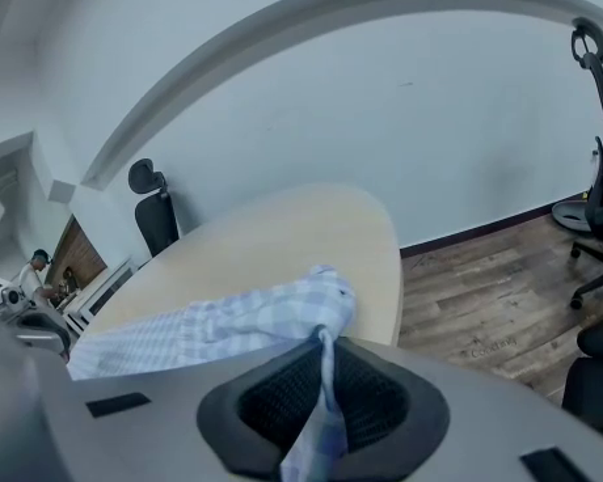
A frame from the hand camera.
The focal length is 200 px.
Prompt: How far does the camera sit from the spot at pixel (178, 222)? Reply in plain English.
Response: 133.0 cm or so.

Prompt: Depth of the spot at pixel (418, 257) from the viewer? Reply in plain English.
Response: I'd say 113.2 cm.

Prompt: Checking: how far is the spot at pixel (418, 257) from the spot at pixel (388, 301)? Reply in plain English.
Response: It comes to 117.7 cm.

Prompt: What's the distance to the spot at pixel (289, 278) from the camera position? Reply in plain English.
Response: 22.4 cm from the camera.

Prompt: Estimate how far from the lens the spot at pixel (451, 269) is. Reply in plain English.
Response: Depth: 94.5 cm.

